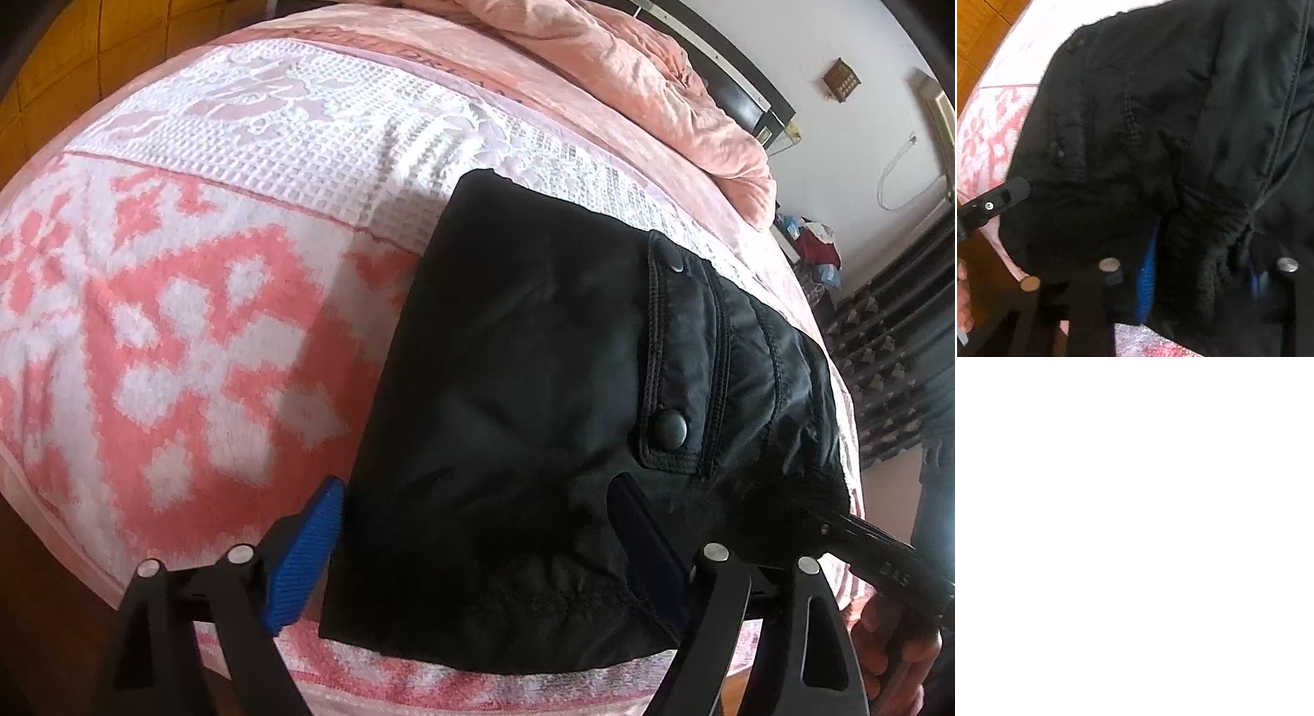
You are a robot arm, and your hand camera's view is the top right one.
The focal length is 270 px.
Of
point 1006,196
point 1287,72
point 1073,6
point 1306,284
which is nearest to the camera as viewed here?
point 1306,284

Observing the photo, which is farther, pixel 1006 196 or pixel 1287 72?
pixel 1006 196

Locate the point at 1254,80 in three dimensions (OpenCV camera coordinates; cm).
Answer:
(4.6, -3.9, 9.3)

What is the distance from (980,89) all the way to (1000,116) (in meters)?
0.238

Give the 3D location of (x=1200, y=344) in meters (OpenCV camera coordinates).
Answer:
(0.029, 0.091, 0.122)

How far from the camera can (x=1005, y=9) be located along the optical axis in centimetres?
140.4

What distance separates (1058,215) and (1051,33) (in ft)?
1.285

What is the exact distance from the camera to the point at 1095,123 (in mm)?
162

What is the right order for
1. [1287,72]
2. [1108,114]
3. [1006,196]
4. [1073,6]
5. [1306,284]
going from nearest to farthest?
[1306,284]
[1287,72]
[1108,114]
[1006,196]
[1073,6]

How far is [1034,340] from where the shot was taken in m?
0.059

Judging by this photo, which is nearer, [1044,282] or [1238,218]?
[1044,282]

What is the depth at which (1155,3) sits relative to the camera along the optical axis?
29.8 cm

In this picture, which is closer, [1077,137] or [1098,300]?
[1098,300]

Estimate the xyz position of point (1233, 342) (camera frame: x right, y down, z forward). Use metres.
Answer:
(0.044, 0.085, 0.111)

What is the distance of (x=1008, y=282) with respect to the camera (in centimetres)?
30.6

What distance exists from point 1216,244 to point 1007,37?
79.7 cm

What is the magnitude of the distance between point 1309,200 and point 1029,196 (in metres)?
0.198

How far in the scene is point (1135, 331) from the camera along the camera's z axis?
175 millimetres

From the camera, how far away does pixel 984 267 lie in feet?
1.150

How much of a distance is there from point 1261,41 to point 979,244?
453 millimetres

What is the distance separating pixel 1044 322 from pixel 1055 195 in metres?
0.130

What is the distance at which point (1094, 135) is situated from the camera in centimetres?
16.3

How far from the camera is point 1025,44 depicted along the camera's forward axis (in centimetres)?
49.1
